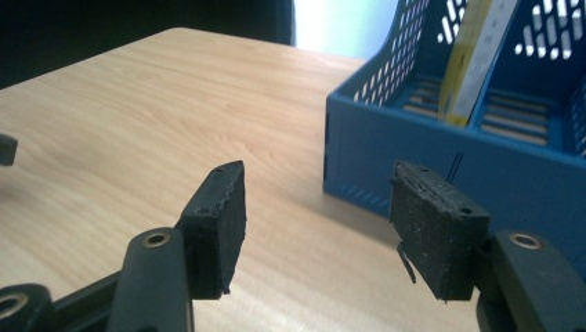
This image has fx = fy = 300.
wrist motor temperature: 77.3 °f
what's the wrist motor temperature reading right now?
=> the wrist motor is reading 77.3 °f.
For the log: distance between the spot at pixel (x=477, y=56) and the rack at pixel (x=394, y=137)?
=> 10.3 centimetres.
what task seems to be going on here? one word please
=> grasping
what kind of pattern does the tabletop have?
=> it has a light wood grain pattern.
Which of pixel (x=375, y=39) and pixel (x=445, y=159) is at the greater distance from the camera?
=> Pixel (x=375, y=39).
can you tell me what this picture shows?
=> a dark two-fingered gripper is open over a light wooden surface, next to a blue plastic basket with slotted sides and something yellow and white in it.
